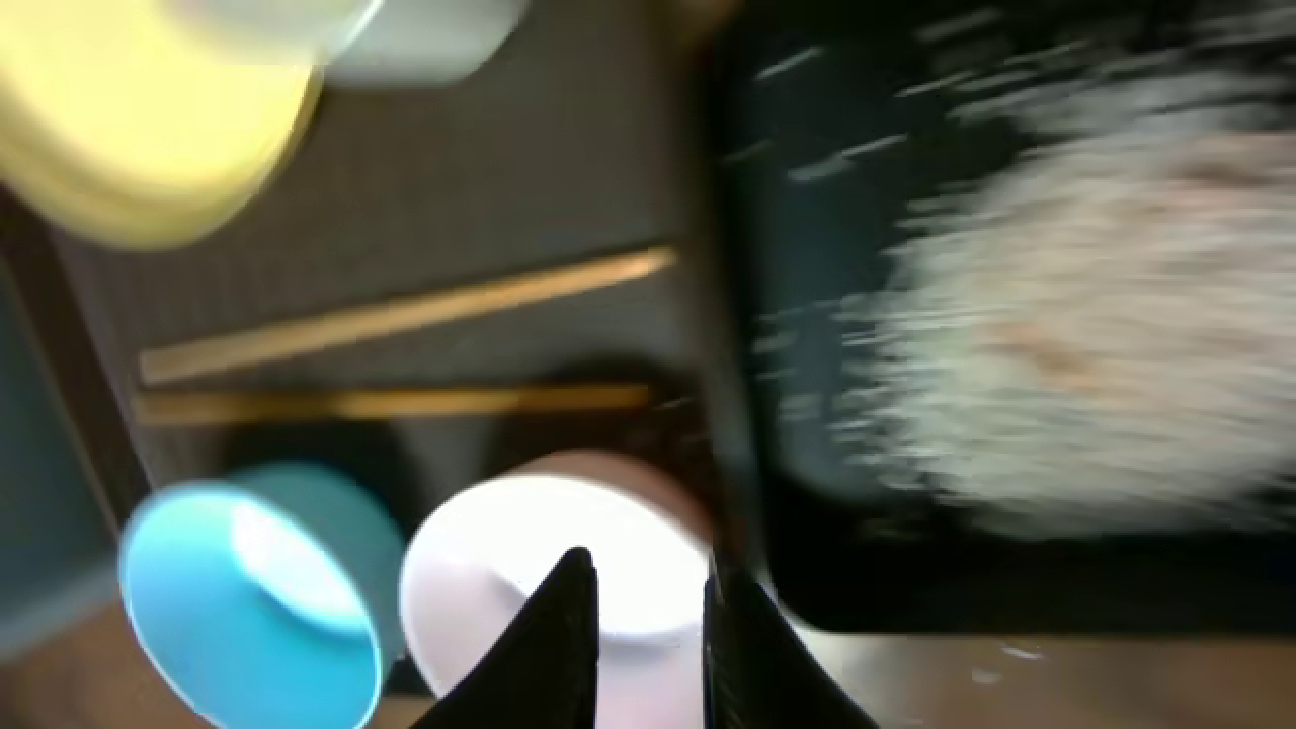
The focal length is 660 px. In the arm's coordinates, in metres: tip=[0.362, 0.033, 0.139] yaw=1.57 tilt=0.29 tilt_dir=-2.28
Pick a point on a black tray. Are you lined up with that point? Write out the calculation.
Black tray: at (871, 555)
Where the gripper would land: (733, 369)
Error right in the picture ≈ 0.051 m
Error up in the picture ≈ -0.066 m
Picture right, in the arm's axes = (cos(yaw), sin(yaw)) = (cos(1.57), sin(1.57)) = (0.001, 1.000)
Picture up, in the arm's axes = (-sin(yaw), cos(yaw)) = (-1.000, 0.001)
Move = error right * picture right + error up * picture up = 0.051 * (0.001, 1.000) + (-0.066) * (-1.000, 0.001) = (0.066, 0.051) m
Target = tip + move = (0.362, 0.033) + (0.066, 0.051) = (0.428, 0.084) m
Distance to move = sqrt(0.066^2 + 0.051^2) = 0.083 m
Lined up (within 0.02 m)? 0.083 >= 0.02, so no
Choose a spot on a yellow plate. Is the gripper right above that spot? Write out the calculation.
Yellow plate: at (150, 128)
Where the gripper would land: (733, 369)
Error right in the picture ≈ -0.233 m
Error up in the picture ≈ 0.083 m
Picture right, in the arm's axes = (cos(yaw), sin(yaw)) = (cos(1.57), sin(1.57)) = (0.001, 1.000)
Picture up, in the arm's axes = (-sin(yaw), cos(yaw)) = (-1.000, 0.001)
Move = error right * picture right + error up * picture up = -0.233 * (0.001, 1.000) + 0.083 * (-1.000, 0.001) = (-0.083, -0.233) m
Target = tip + move = (0.362, 0.033) + (-0.083, -0.233) = (0.279, -0.200) m
Distance to move = sqrt((-0.083)^2 + (-0.233)^2) = 0.247 m
Lined up (within 0.02 m)? 0.247 >= 0.02, so no
